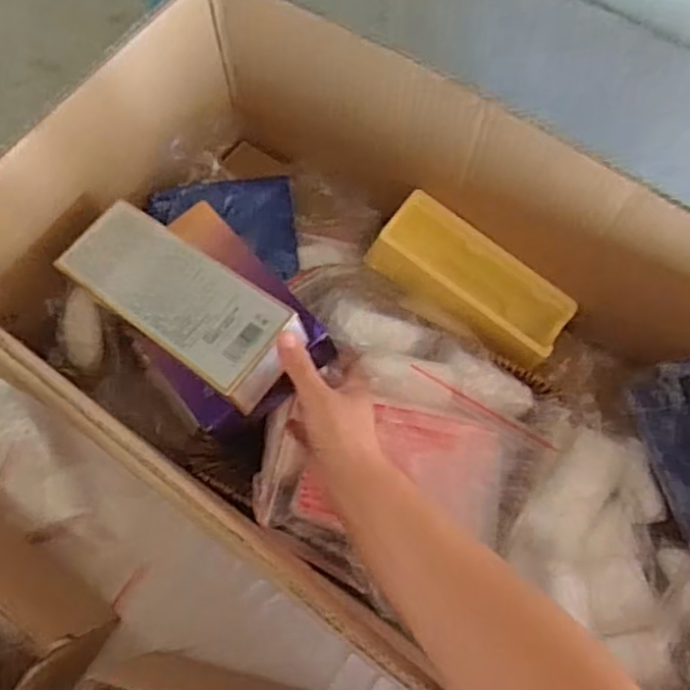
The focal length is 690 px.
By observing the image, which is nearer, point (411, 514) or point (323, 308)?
point (411, 514)

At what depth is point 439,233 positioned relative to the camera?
661 mm

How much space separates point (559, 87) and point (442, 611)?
1.810 ft

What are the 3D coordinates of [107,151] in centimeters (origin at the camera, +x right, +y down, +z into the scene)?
(-20.9, -17.0, 60.4)

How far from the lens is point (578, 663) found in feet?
1.090

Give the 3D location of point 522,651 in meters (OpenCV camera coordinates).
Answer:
(0.090, 0.155, 0.348)

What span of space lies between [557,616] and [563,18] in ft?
1.819

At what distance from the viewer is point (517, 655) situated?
34.9 cm

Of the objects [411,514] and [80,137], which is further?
[80,137]

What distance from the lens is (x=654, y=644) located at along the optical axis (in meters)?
0.503

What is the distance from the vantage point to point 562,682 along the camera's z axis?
1.086ft

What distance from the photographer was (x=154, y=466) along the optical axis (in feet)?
1.441

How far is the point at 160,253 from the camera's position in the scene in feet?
1.864

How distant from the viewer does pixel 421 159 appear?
62.9 centimetres

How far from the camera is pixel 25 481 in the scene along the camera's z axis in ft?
2.142

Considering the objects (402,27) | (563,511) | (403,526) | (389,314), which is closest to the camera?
(403,526)

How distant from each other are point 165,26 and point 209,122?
12.7 centimetres

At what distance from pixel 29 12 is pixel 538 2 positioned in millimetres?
1698

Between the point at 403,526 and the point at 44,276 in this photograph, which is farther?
the point at 44,276

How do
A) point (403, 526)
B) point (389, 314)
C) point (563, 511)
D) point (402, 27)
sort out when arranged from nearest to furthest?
point (403, 526), point (563, 511), point (389, 314), point (402, 27)

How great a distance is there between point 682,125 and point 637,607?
0.463 m

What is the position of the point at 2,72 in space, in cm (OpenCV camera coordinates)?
(-87.3, -69.5, 174.9)

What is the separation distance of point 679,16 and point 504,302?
28.9 cm
